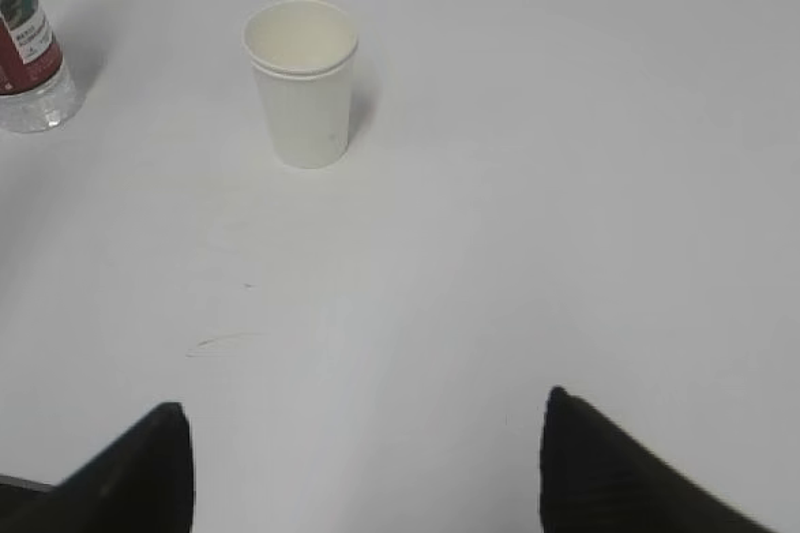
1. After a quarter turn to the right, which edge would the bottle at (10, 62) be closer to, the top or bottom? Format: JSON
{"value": "top"}
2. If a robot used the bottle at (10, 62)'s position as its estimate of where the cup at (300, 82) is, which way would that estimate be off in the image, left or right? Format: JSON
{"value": "left"}
